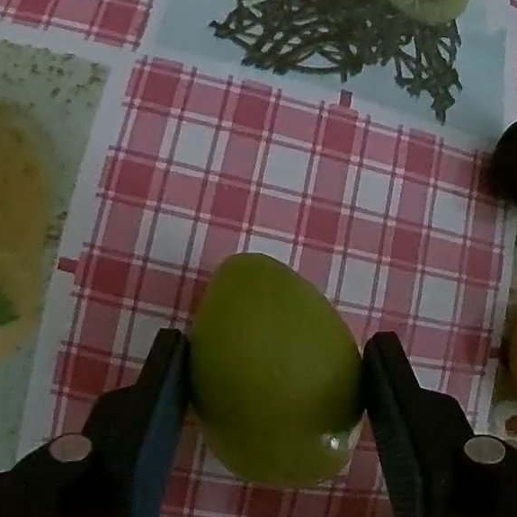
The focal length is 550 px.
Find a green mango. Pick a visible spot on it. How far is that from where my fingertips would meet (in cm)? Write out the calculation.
Where the fingertips would meet: pixel (269, 342), depth ≈ 13.1 cm
Green mango: pixel (275, 365), depth ≈ 10.6 cm
Forward = object depth - fingertip depth = 10.6 - 13.1 = -2.5 cm
Right of the fingertips ≈ 0.1 cm
Down from the fingertips ≈ -0.2 cm
Total distance = √(forward² + right² + down²) = √((-2.5)² + 0.1² + (-0.2)²) = 2.5 cm
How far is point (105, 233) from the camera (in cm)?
13.9
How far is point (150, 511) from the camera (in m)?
0.079
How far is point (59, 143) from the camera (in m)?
0.140
